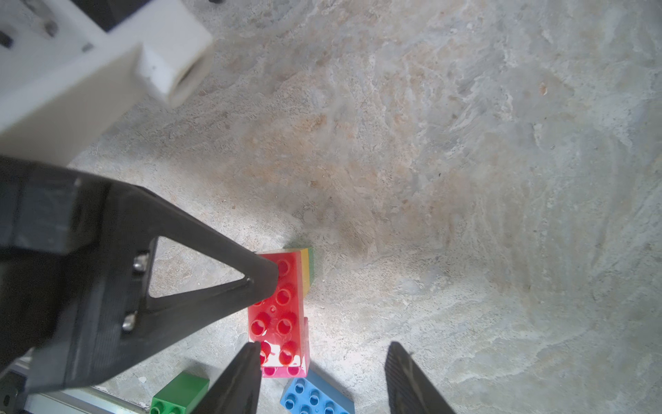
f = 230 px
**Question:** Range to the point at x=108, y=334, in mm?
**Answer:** Approximately 70mm.

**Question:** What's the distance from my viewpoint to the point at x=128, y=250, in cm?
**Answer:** The camera is 7.1cm from the point at x=128, y=250.

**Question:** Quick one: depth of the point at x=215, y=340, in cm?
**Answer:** It's 24.1cm away.

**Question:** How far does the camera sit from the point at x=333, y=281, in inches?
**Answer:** Roughly 9.3in.

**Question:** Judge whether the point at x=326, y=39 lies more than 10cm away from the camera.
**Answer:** Yes

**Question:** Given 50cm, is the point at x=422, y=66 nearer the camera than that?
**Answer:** Yes

